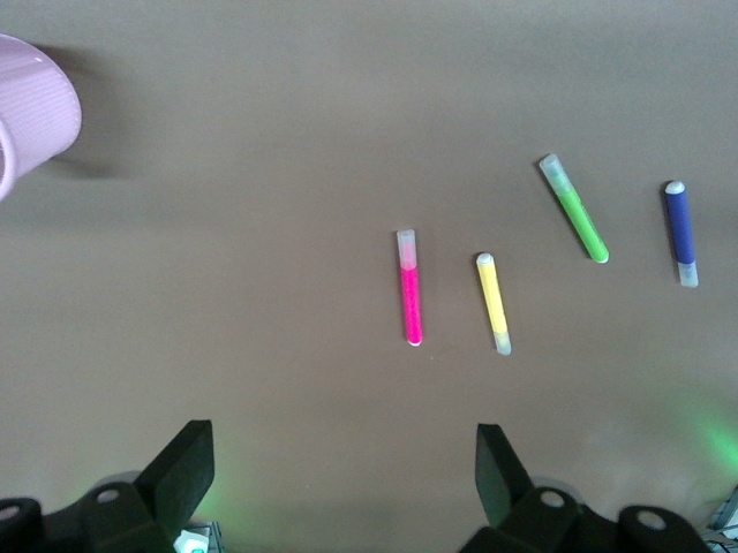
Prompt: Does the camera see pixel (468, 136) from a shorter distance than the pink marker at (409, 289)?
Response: Yes.

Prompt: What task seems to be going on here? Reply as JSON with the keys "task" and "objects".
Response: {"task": "probably picking up the markers, perhaps to put them in the cup", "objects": ["markers", "cup"]}

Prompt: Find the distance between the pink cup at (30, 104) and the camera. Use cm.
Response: 26 centimeters.

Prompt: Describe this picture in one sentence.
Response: A black robot gripper is held over a plain greyish surface with four coloured markers scattered on it and a pale pink or lilac cup lying at the left edge.

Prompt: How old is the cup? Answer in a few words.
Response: Can't tell from the photo.

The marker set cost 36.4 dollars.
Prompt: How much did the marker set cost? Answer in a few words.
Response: 36.4 dollars

